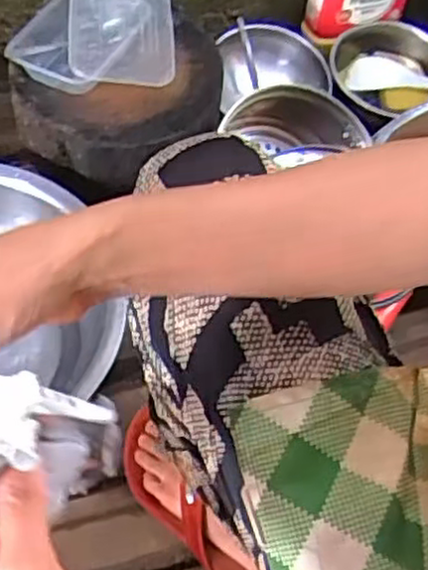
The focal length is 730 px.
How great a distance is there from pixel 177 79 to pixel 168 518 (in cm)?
48.6

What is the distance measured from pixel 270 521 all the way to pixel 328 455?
0.153 feet

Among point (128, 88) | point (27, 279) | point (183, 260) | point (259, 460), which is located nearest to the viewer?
point (27, 279)

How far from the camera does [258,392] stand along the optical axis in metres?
0.396

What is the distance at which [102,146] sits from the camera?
0.803 m

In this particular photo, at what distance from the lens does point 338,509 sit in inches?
14.82

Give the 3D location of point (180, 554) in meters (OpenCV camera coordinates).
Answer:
(-0.034, 0.271, 0.719)

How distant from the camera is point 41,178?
82.5 centimetres

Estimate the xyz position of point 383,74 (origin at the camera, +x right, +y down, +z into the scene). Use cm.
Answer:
(24.4, -30.2, 107.6)

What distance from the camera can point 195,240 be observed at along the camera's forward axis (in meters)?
0.322

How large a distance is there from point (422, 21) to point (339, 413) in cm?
92.8

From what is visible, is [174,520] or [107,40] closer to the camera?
[174,520]

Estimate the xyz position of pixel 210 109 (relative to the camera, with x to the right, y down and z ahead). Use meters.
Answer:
(-0.005, -0.201, 0.846)

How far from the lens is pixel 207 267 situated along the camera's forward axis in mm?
328

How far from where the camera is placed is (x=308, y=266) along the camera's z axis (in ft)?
1.123

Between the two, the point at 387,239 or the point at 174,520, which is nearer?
the point at 387,239

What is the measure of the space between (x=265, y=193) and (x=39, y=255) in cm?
10.8

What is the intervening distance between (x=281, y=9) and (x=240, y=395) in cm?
86.9

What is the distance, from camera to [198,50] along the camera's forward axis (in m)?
0.897

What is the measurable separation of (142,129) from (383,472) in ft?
1.736

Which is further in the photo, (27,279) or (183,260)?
(183,260)

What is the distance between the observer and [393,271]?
1.162ft

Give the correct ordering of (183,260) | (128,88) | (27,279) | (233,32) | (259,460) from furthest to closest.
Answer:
(233,32) > (128,88) > (259,460) > (183,260) > (27,279)
